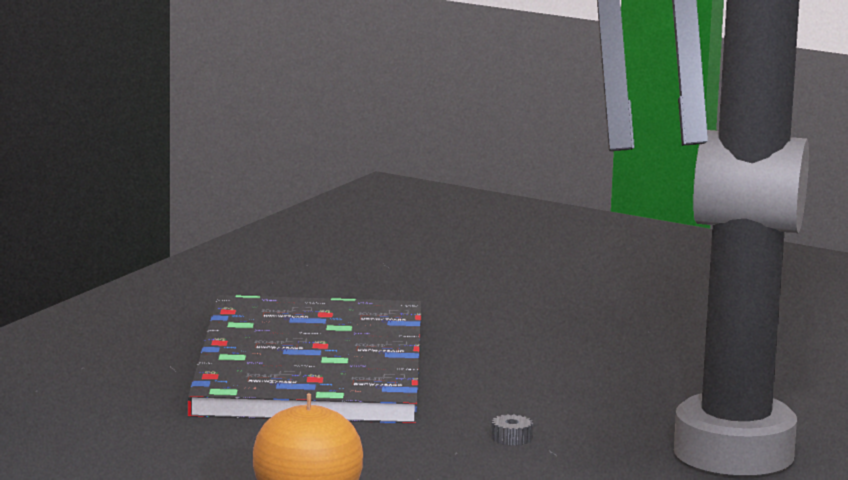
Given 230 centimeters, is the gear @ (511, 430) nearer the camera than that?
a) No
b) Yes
b) Yes
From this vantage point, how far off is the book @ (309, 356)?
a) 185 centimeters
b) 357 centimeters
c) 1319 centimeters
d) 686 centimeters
a) 185 centimeters
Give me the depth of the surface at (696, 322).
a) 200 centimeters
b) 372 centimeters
a) 200 centimeters
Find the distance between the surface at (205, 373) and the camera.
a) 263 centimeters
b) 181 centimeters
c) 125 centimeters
b) 181 centimeters
